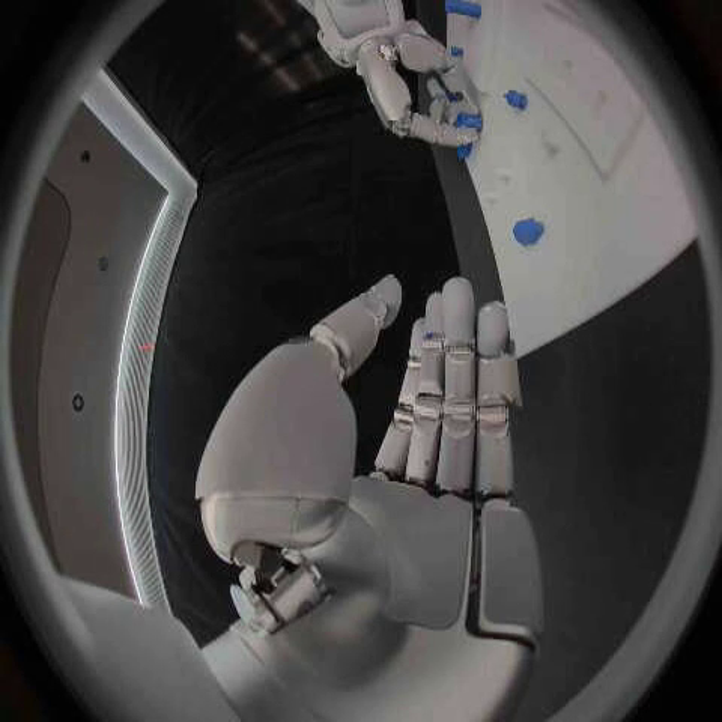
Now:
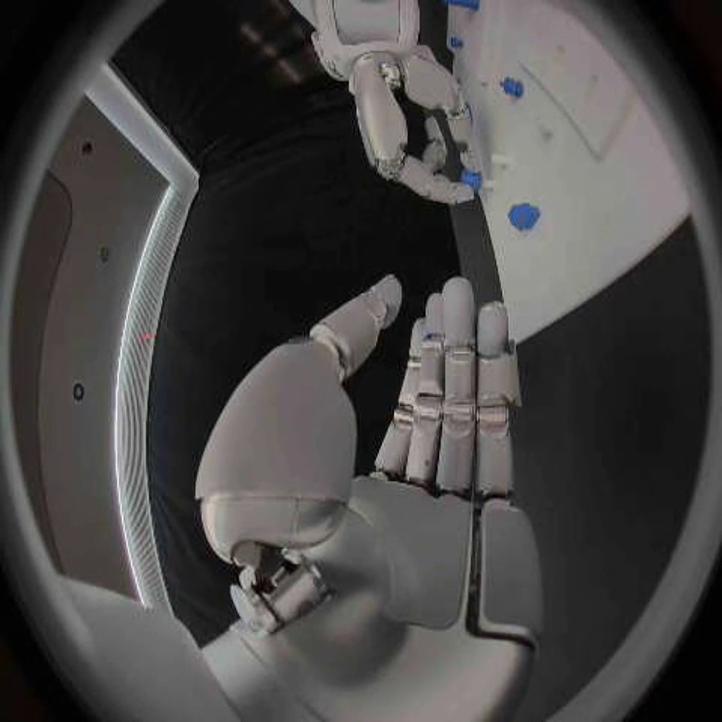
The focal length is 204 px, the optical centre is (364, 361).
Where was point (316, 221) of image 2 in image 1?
[315, 229]
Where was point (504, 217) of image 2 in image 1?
[506, 230]
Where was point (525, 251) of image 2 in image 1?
[528, 265]
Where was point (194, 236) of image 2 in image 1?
[193, 245]
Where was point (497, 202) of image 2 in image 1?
[499, 214]
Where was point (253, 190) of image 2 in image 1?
[251, 198]
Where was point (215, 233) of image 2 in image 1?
[214, 242]
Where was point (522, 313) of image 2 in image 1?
[525, 326]
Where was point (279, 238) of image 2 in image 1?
[278, 246]
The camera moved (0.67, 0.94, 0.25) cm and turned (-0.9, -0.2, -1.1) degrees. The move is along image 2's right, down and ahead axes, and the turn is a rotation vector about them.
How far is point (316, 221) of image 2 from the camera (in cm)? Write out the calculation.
Match in image 1: (315, 229)
Lens distortion: too large to triangulate
Depth by eye ≈ 85.1 cm
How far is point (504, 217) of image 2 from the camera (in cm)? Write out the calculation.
Match in image 1: (506, 230)
Lens distortion: too large to triangulate
Depth by eye ≈ 16.4 cm
